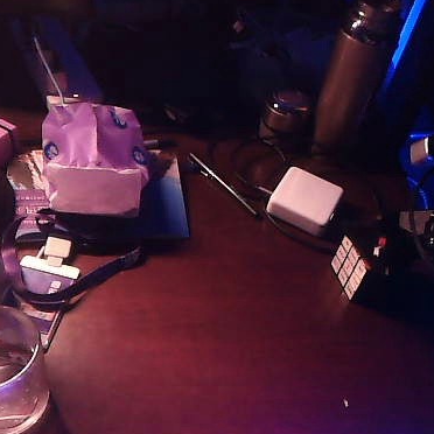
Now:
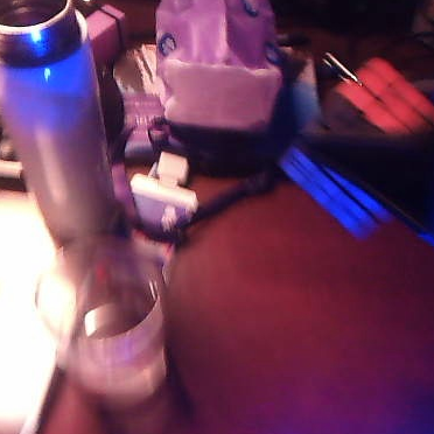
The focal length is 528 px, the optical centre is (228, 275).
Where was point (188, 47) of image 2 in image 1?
[67, 153]
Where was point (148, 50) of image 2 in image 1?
[38, 154]
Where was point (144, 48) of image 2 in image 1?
[34, 153]
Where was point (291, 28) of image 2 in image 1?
[160, 135]
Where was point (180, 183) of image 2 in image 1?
[65, 262]
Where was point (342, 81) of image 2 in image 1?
[202, 175]
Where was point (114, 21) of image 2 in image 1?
[7, 132]
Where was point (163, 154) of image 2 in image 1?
[50, 238]
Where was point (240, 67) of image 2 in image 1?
[109, 168]
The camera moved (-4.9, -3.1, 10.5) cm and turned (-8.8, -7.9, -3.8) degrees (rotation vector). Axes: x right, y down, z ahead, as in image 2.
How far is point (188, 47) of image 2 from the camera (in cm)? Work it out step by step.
Same point in image 1: (67, 153)
Lens distortion: small
With the camera's turn undone = (67, 153) rotated by (8.8, 7.9, 3.8) degrees = (149, 61)
Parallax in x = 149 - 188 = -39 px
Pixels from centre = 149 - 228 = -79 px
Depth = (focal length · move right - pixels from centre · move ahead) / parallax = (528 · (-4.9) - (-79) · 10.5) / (-39) = (-2587.2 - (-829.5)) / (-39) = -1757.7 / (-39) = 45.1 cm
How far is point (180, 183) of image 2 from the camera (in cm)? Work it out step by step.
Same point in image 1: (65, 262)
Lens distortion: small
With the camera's turn undone = (65, 262) rotated by (8.8, 7.9, 3.8) degrees = (144, 173)
Parallax in x = 144 - 180 = -36 px
Pixels from centre = 144 - 228 = -84 px
Depth = (focal length · move right - pixels from centre · move ahead) / parallax = (528 · (-4.9) - (-84) · 10.5) / (-36) = (-2587.2 - (-882)) / (-36) = -1705.2 / (-36) = 47.4 cm
